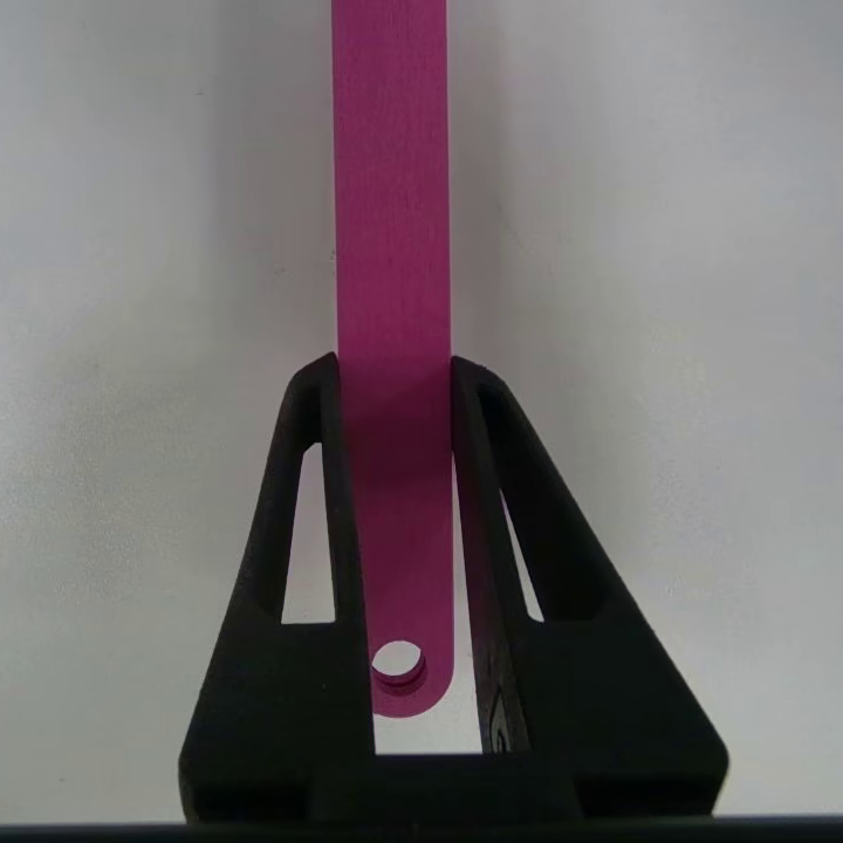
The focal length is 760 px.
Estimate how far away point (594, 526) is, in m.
0.150
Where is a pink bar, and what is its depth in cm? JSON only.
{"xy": [409, 329], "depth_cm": 11.9}
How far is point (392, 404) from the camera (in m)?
0.121
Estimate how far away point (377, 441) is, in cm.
12.2
